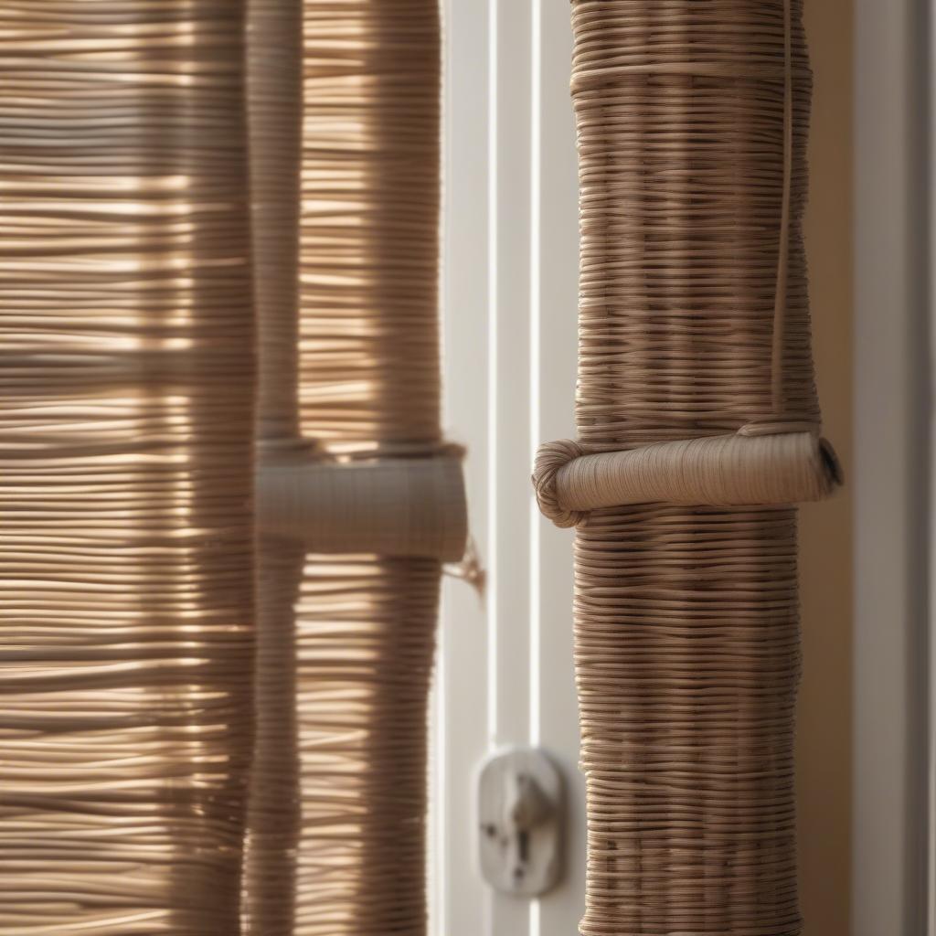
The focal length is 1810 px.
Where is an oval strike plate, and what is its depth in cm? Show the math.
Pixel: (520, 821)
Endpoints: (518, 748), (522, 896)
Apparent span = sqrt((522 - 518)^2 + (896 - 748)^2) = 148 px
True span ≈ 7.0 cm
Distance = focal length * true span / apparent span = 1810 * 7.0 / 148 = 85.6 cm
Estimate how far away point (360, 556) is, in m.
0.798
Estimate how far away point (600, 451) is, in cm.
76.4
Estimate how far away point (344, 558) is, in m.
0.798
